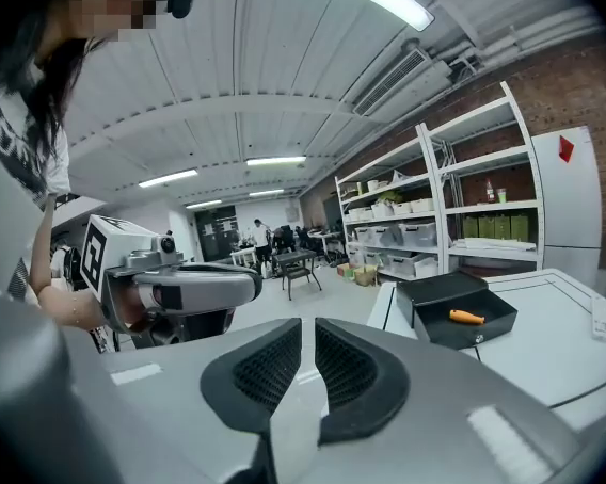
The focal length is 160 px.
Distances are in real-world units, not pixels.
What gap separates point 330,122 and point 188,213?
17.083 ft

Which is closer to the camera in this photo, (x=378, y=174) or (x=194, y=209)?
(x=378, y=174)

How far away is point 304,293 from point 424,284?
232.0 centimetres

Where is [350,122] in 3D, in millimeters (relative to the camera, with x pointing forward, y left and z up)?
(2532, -888, 2264)

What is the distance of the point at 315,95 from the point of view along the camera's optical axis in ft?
5.831

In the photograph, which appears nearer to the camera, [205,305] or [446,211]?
[205,305]

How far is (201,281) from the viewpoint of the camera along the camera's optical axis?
113 mm

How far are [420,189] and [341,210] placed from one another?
61.24 inches

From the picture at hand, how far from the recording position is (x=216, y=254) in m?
5.054

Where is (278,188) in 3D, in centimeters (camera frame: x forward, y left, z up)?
(496.0, 77.3, 171.8)

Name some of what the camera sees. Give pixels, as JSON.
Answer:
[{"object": "distant container", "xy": [468, 334]}]

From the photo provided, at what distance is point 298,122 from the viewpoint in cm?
238.3

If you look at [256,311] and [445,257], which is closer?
[445,257]

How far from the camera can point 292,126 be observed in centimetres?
249.3

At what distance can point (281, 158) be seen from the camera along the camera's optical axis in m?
2.978

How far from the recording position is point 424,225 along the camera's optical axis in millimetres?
1574

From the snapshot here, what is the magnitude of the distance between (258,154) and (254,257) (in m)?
2.480

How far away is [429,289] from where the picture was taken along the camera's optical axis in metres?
0.390
